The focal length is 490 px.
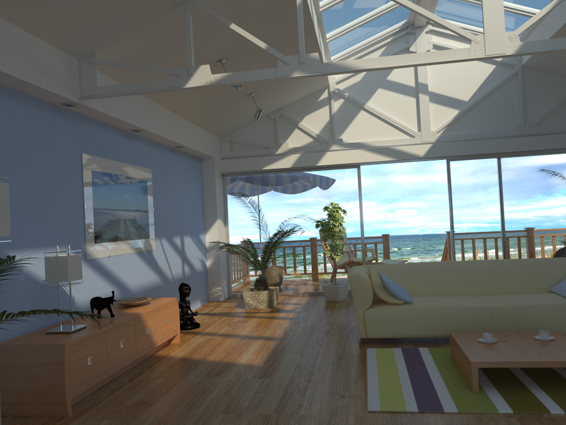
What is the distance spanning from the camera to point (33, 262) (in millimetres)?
3625

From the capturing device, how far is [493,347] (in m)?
3.39

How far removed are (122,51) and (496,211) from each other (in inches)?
220

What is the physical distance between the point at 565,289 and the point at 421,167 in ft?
31.9

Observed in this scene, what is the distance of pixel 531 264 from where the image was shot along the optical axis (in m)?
4.87

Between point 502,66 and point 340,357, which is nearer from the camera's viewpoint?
point 340,357

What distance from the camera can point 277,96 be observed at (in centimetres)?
706

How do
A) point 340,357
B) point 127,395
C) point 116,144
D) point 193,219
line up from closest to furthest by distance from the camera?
point 127,395 → point 340,357 → point 116,144 → point 193,219

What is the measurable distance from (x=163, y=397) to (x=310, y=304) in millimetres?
3629

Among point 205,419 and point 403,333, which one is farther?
point 403,333

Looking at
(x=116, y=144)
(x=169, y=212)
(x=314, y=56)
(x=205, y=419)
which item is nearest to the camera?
(x=205, y=419)

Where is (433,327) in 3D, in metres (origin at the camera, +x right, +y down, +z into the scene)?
(1.32, 1.01, 4.29)

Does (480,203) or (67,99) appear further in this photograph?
(480,203)

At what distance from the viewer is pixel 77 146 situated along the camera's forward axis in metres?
4.26

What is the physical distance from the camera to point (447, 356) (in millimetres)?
3921

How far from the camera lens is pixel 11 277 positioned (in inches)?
133

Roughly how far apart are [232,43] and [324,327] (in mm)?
3088

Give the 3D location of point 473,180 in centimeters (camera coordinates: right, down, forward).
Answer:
(282, -47, 726)

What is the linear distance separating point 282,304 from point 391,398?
389 cm

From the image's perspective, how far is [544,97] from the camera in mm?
7137

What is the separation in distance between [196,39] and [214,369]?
2903 millimetres

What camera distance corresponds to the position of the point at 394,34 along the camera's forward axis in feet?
24.6

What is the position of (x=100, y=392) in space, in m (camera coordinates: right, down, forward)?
(-1.31, 1.29, 3.52)
